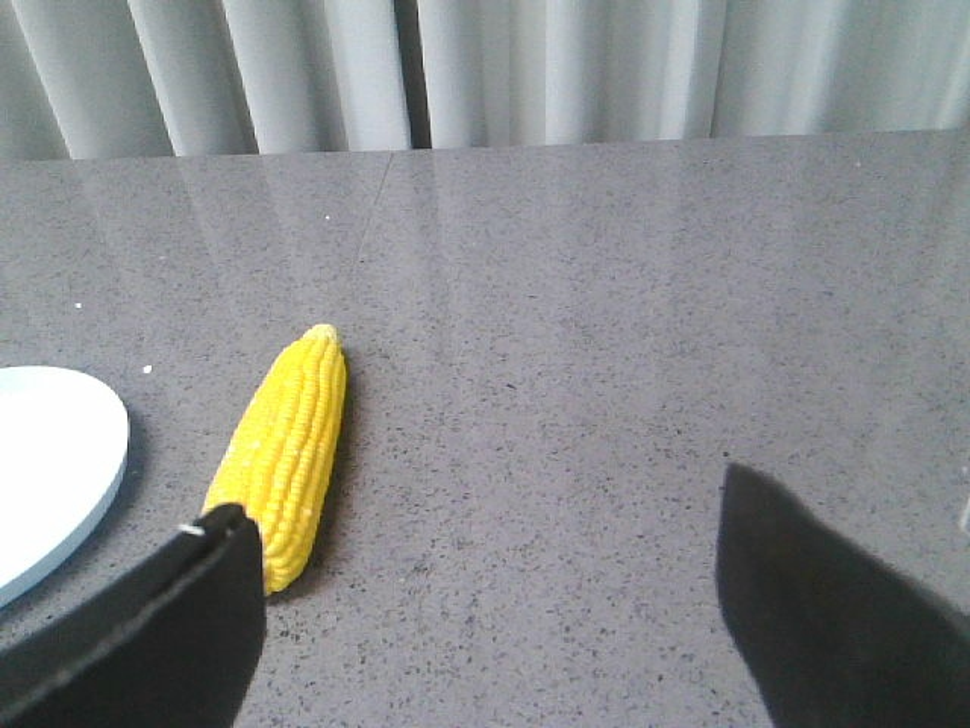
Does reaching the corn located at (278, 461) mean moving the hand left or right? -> left
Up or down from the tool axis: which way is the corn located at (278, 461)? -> down
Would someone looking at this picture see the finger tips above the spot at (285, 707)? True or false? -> true
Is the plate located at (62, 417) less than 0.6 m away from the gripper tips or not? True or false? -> true
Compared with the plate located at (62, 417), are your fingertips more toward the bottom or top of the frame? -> bottom
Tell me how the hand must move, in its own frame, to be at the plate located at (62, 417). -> left 0.245 m, down 0.120 m, forward 0.292 m
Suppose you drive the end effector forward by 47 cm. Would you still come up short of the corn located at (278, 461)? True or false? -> false
